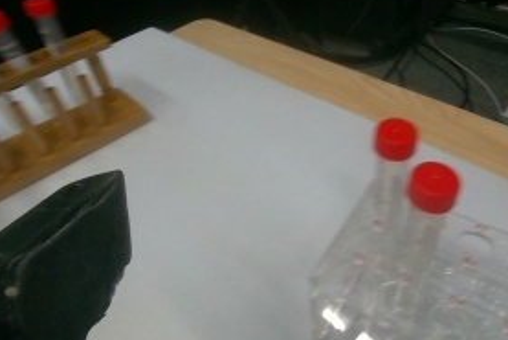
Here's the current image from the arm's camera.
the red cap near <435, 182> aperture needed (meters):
0.019
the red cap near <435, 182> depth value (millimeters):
160
